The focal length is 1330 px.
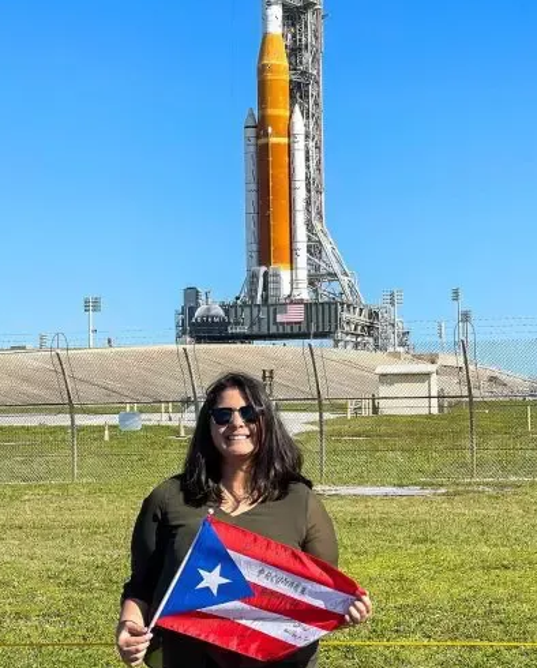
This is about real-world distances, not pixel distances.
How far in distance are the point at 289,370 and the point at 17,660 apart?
6974 cm

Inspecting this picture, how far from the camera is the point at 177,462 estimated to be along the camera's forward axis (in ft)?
80.7

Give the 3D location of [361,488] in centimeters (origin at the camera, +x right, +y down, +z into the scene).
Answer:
(139, 230, 1972)

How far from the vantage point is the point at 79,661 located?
27.1ft

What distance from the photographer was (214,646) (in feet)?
14.2

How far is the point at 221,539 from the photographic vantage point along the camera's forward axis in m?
4.32

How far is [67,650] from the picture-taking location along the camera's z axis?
28.1 feet

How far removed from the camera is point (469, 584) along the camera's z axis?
35.2ft

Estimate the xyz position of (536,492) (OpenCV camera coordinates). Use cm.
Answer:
(371, 220, 1837)

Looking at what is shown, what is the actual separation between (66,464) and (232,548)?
70.2 feet

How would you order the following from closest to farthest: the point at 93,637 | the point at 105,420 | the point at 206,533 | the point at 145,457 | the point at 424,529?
the point at 206,533, the point at 93,637, the point at 424,529, the point at 145,457, the point at 105,420

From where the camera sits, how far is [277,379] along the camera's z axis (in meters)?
73.7

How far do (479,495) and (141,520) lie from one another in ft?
46.5

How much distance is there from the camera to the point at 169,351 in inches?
3141

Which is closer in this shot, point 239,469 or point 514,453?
point 239,469

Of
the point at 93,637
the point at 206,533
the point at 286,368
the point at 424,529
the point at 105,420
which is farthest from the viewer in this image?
the point at 286,368

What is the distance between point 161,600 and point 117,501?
14.0 meters

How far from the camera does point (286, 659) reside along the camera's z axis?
4366 mm

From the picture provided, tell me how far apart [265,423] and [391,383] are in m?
41.4

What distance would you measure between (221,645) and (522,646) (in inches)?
178

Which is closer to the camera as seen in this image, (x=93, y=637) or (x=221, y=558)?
(x=221, y=558)

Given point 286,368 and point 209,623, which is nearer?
point 209,623

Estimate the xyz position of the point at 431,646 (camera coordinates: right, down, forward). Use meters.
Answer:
(1.04, 1.99, 8.46)
